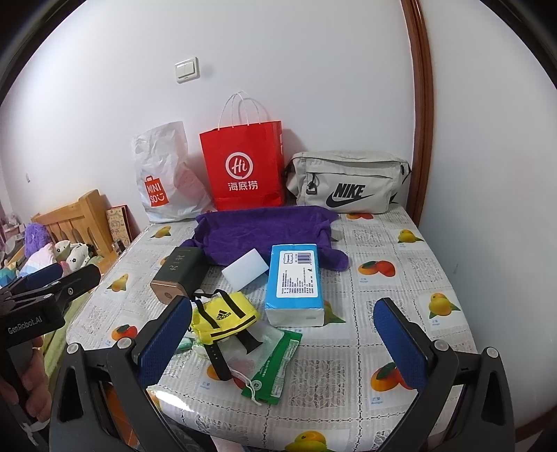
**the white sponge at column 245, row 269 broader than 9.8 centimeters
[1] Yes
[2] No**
2

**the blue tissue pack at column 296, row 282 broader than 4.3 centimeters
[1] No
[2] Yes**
2

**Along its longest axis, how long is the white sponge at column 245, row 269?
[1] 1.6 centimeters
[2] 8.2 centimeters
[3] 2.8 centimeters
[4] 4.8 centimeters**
2

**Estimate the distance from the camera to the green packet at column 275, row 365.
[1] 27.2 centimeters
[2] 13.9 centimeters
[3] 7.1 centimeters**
1

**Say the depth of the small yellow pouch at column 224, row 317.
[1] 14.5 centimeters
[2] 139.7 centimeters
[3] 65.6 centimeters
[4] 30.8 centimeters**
4

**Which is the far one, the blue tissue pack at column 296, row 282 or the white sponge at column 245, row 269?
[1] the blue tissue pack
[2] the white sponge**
2

